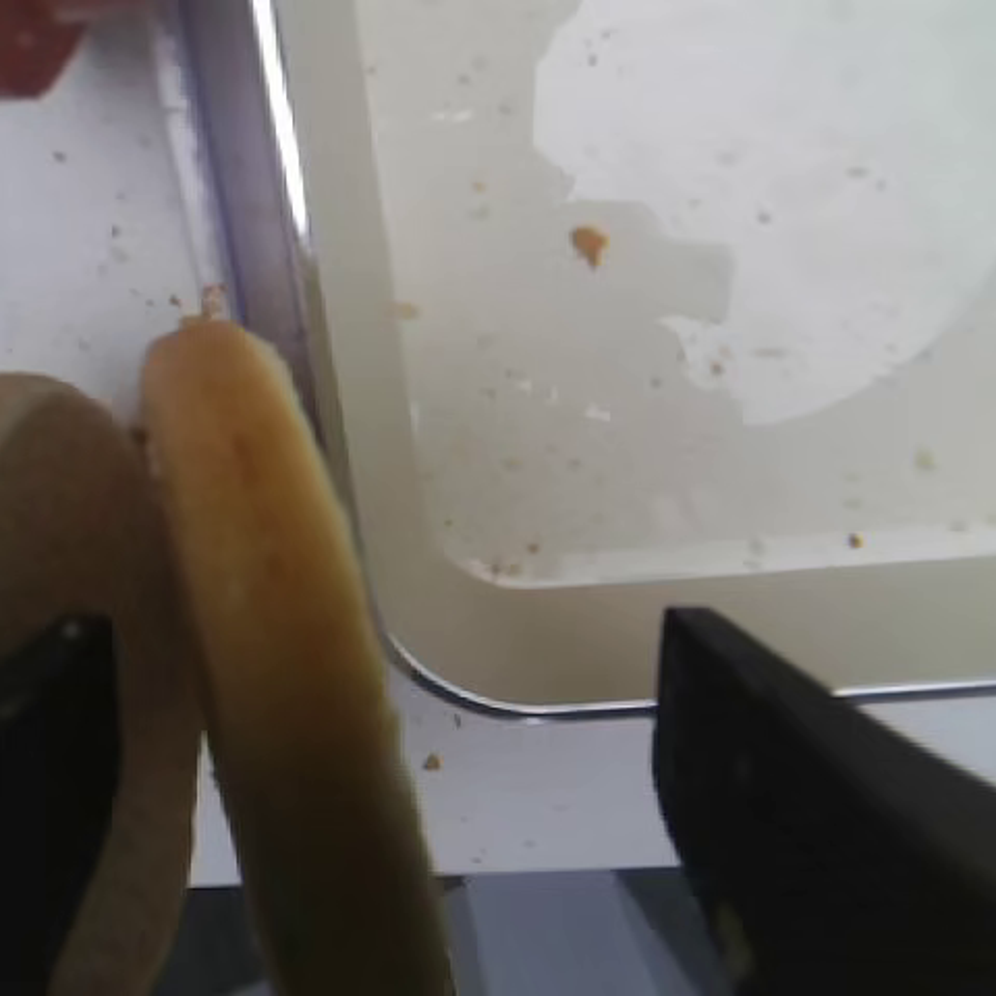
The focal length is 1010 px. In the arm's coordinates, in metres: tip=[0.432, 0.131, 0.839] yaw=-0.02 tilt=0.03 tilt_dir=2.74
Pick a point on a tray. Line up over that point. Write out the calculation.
Tray: pixel (401, 519)
Spot straight below the gripper: (388, 685)
Gap right in the image ≈ 0.001 m
Gap up in the image ≈ -0.005 m (measured parallel to the ground, though from here the point appears above the landing spot)
Image right, in the arm's axes = (cos(yaw), sin(yaw)) = (cos(-0.02), sin(-0.02)) = (1.000, -0.020)
Image up, in the arm's axes = (-sin(yaw), cos(yaw)) = (0.020, 1.000)
Move = gap right · image right + gap up · image up = 0.001 · (1.000, -0.020) + (-0.005) · (0.020, 1.000) = (0.001, -0.005) m
Target = tip + move = (0.432, 0.131) + (0.001, -0.005) = (0.433, 0.126) m
Distance to move = √(0.001² + (-0.005)²) = 0.005 m
Already lined up (within 0.02 m)? 0.005 < 0.02, so yes
